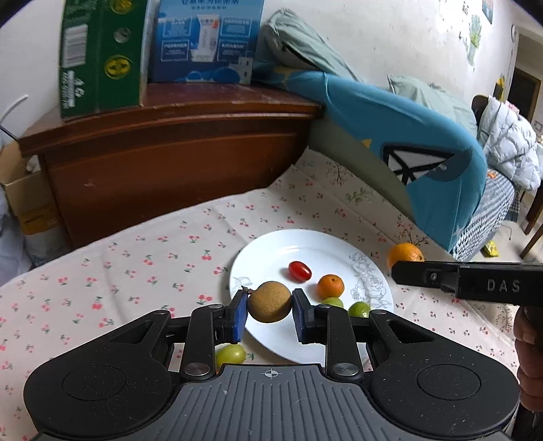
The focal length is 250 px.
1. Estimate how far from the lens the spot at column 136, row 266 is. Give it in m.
0.283 metres
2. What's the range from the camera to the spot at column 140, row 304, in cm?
24.6 centimetres
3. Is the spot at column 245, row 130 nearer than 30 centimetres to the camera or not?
No
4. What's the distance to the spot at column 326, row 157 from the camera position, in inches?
16.9 inches
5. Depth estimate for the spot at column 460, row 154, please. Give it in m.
0.242 metres
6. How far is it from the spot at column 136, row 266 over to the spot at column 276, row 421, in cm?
29.3 centimetres
